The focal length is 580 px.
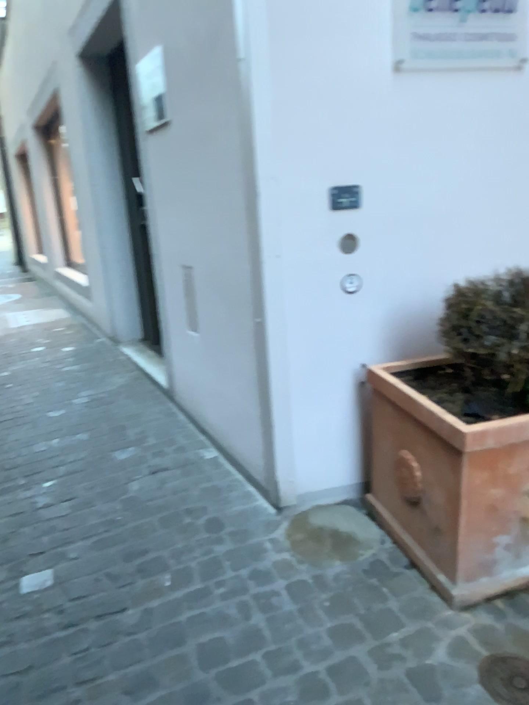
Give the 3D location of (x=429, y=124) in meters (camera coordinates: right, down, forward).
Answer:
(0.57, -0.75, 1.98)

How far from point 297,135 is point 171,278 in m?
1.24

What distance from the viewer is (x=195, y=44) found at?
203 centimetres

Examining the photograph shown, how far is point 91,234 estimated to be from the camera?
4.45m

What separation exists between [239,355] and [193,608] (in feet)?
2.99

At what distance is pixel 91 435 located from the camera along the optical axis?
9.65ft

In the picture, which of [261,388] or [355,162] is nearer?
[355,162]

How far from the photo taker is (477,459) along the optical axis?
5.12 feet

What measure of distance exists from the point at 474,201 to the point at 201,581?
159cm

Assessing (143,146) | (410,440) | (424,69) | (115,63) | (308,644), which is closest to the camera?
(308,644)

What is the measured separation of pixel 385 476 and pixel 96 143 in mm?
3291

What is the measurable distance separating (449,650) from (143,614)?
855 mm

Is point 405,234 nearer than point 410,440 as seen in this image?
No

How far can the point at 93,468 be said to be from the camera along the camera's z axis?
2598 millimetres

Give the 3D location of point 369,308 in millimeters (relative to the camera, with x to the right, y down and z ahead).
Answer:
(375, -129, 2064)

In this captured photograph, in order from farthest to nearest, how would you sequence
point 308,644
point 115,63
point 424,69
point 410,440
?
point 115,63 > point 424,69 > point 410,440 > point 308,644

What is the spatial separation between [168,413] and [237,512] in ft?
3.60

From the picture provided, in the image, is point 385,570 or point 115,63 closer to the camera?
point 385,570

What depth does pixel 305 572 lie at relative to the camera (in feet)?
5.97

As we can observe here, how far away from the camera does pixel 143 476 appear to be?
8.19 ft

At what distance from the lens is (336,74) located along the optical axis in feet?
6.08

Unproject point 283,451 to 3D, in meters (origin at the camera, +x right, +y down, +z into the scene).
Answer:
(0.07, 0.38, 2.09)

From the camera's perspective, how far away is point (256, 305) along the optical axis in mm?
2072
